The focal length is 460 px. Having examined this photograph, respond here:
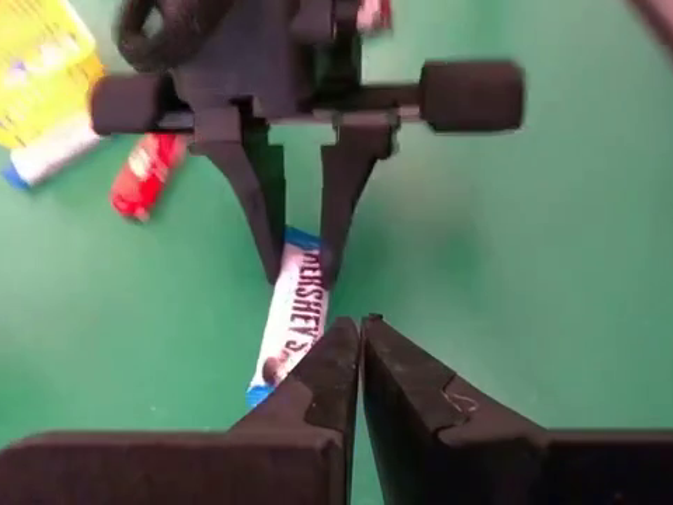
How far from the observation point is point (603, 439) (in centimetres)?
3.6

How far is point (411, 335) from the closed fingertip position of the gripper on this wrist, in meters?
0.134

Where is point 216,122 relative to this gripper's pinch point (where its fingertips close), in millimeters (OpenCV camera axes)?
(-58, -77, 86)

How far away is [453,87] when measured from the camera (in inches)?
6.79

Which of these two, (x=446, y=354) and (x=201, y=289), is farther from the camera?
(x=201, y=289)

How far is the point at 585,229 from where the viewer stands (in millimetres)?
250

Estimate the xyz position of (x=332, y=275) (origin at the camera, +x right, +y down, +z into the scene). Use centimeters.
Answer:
(-0.2, 1.1, 22.5)

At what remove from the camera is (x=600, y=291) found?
0.233 meters

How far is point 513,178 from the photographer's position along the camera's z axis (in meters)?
0.273

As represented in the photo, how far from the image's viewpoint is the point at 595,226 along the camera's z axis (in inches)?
9.84

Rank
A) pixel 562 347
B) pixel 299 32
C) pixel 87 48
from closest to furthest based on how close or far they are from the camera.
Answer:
pixel 299 32, pixel 562 347, pixel 87 48

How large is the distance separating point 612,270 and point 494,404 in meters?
0.209

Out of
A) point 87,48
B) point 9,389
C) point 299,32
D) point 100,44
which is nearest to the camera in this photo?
point 299,32

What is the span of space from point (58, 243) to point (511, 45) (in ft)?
1.137

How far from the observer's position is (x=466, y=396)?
0.068 metres

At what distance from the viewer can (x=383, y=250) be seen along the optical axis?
0.865 feet

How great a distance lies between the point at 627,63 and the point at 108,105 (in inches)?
12.29

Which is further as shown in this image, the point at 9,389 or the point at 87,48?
the point at 87,48

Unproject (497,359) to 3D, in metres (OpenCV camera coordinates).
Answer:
(0.078, 0.053, 0.225)

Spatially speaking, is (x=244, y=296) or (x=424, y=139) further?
(x=424, y=139)

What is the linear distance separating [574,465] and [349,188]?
0.567 ft

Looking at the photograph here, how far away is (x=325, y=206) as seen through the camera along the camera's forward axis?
208 millimetres

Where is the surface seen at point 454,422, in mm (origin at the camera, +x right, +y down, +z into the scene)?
(15, 22, 60)

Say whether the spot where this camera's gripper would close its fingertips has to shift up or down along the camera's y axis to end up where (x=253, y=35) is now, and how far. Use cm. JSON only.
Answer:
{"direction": "up", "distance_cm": 9.0}

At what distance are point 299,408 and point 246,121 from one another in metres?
0.162

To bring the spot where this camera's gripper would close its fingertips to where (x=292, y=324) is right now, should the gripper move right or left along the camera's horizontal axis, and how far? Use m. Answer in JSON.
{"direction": "left", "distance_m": 0.026}

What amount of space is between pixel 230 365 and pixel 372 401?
0.172 m
